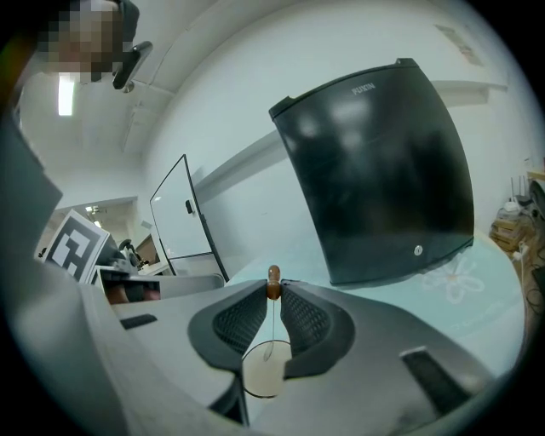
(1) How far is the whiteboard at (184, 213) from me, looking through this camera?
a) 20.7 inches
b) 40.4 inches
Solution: b) 40.4 inches
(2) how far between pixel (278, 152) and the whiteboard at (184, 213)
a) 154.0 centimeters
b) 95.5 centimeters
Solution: b) 95.5 centimeters
